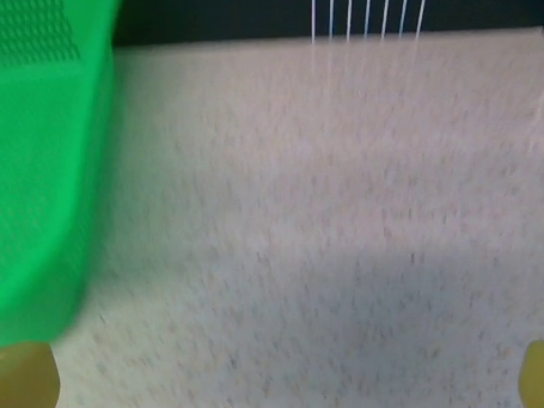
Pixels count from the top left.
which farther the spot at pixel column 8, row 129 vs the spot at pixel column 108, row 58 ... The spot at pixel column 8, row 129
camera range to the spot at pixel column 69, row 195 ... 0.219 metres
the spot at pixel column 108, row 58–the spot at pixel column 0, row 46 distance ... 0.184 metres
